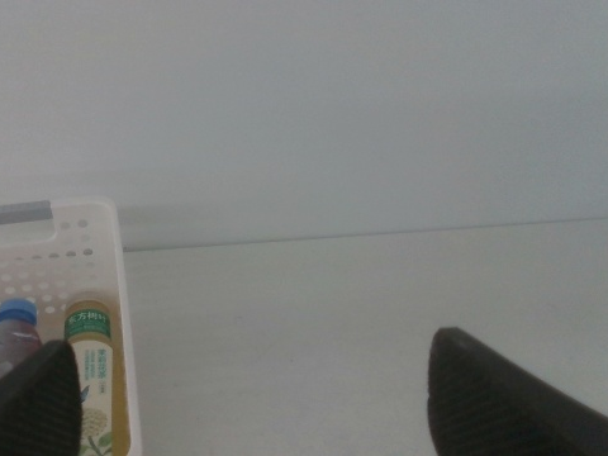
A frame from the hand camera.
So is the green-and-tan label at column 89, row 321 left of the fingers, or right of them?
left
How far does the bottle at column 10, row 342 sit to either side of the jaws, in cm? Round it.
18 to the left
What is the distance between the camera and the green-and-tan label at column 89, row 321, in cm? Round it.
51
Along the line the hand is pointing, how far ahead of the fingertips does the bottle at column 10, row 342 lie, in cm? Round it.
28
